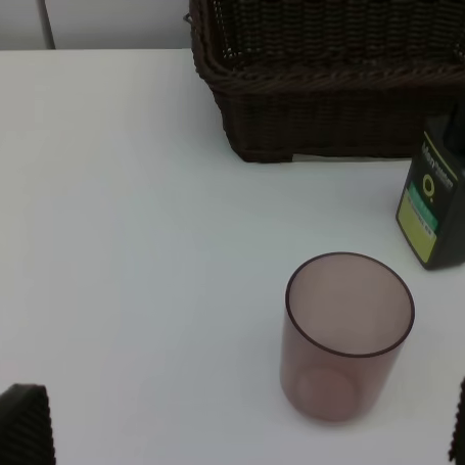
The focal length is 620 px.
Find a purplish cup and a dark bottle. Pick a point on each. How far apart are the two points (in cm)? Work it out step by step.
Purplish cup: pixel (349, 338), depth ≈ 39.6 cm
Dark bottle: pixel (451, 199), depth ≈ 40.5 cm
Gap in the image plane ≈ 11.2 cm
Depth gap = 40.5 - 39.6 = 0.9 cm
Total distance = √(gap in the image plane² + depth gap²) = √(11.2² + 0.9²) = 11.2 cm
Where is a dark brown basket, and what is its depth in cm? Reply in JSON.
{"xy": [364, 83], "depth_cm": 45.5}
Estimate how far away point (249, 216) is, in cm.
49.5
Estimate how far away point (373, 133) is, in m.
0.508
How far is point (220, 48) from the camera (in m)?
0.577
